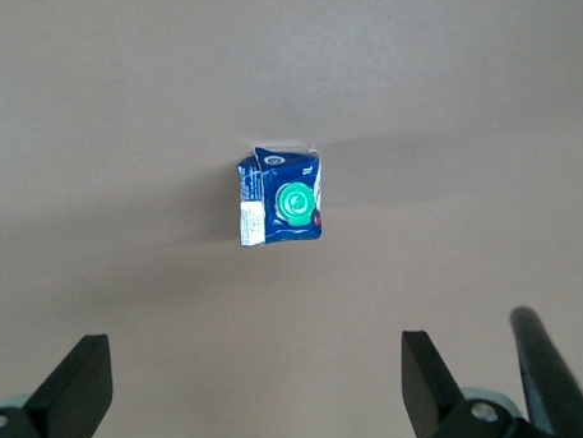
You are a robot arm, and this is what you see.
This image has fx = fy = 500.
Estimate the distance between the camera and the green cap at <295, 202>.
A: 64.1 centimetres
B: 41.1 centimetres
B
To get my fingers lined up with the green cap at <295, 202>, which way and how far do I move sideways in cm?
Right 1.8 centimetres
